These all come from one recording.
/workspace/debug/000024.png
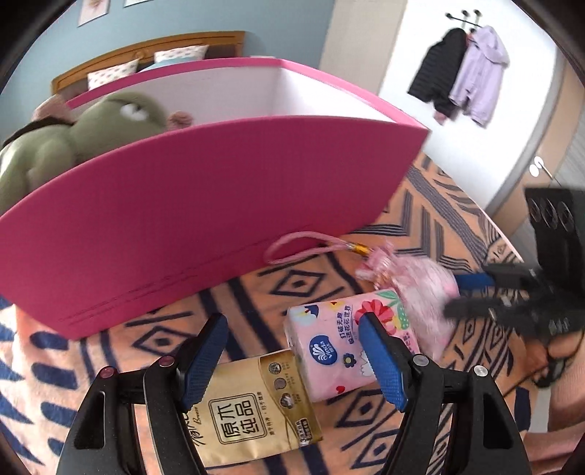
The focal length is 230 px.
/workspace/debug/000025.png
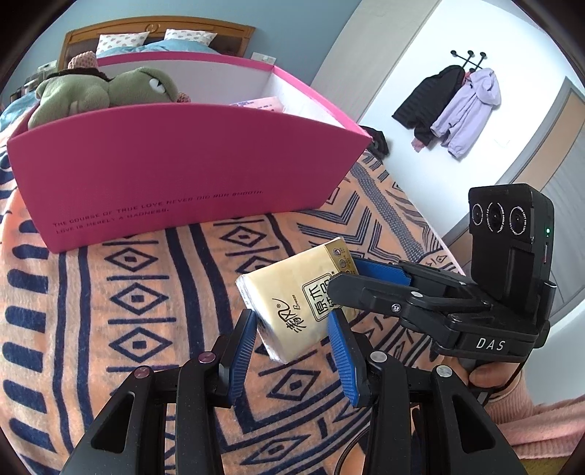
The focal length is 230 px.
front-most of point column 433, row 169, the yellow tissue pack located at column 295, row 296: the yellow tissue pack located at column 295, row 296
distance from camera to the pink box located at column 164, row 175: 12cm
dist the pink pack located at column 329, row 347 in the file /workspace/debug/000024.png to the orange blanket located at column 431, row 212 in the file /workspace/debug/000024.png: 24cm
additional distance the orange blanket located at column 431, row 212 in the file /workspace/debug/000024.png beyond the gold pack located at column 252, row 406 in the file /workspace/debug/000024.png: 16cm
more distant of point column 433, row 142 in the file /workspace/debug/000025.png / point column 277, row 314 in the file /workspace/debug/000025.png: point column 433, row 142 in the file /workspace/debug/000025.png
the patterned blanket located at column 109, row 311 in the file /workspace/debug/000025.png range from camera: 11cm
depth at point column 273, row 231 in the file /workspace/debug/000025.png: 21cm
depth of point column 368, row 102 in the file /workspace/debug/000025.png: 146cm
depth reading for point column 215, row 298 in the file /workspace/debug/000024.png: 14cm
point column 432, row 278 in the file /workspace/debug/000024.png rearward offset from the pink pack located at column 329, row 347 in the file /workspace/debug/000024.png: 3cm
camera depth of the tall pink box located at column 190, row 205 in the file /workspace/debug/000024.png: 8cm
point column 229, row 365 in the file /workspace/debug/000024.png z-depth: 9cm
